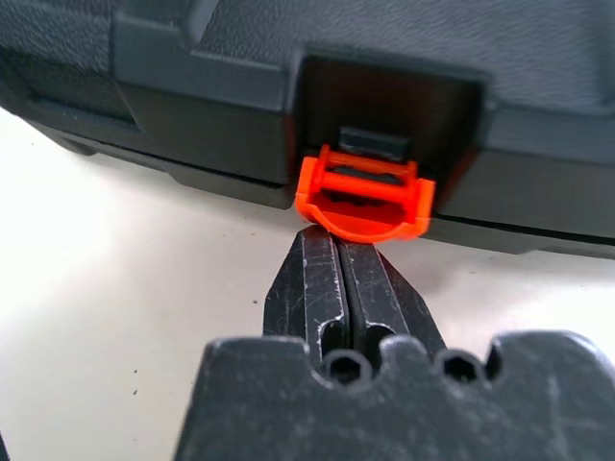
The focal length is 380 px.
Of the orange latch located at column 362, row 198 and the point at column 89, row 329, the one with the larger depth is the point at column 89, row 329.
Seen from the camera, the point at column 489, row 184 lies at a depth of 0.072 meters.
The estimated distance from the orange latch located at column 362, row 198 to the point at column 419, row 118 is 0.022 meters.
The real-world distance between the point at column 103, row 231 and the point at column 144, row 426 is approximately 0.062 meters.
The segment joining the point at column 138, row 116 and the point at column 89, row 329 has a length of 0.073 meters.
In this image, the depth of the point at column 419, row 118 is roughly 0.072 meters.
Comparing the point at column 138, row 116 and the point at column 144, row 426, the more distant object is the point at column 144, row 426.
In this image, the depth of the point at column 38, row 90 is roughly 0.088 meters.
